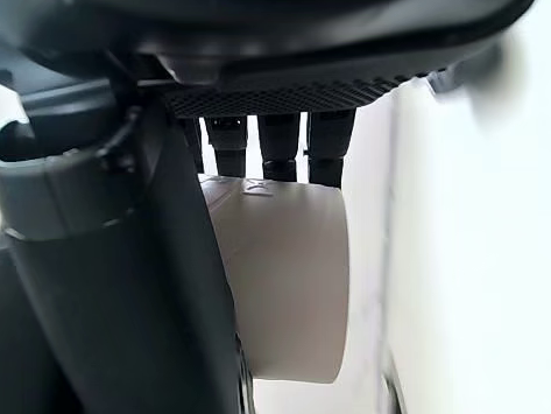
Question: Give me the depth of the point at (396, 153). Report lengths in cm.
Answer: 59.0 cm.

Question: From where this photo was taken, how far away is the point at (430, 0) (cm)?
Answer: 4.9 cm.

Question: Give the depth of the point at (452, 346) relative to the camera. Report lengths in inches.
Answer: 14.4 in.

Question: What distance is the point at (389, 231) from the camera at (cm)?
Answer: 66.3 cm.

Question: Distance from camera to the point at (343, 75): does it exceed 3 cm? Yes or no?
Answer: Yes.

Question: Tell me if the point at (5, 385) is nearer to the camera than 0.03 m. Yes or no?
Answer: No.

